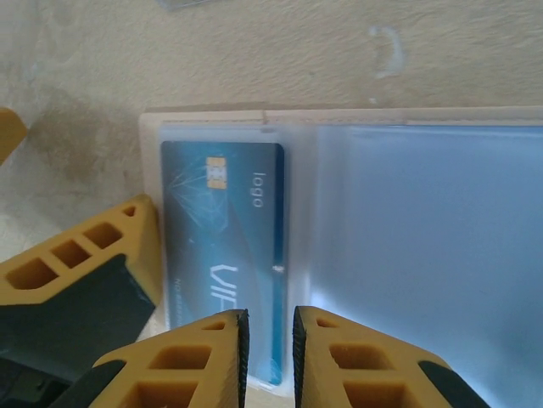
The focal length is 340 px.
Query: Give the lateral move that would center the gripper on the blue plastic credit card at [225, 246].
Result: Left by 0.7 inches.
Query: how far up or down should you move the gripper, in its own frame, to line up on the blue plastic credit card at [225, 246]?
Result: Up by 0.1 inches.
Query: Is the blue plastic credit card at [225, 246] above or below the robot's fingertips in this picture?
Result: Above.
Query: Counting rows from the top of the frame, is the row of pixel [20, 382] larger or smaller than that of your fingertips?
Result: Larger.
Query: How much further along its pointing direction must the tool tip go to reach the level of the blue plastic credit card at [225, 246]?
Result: About 1.3 inches.
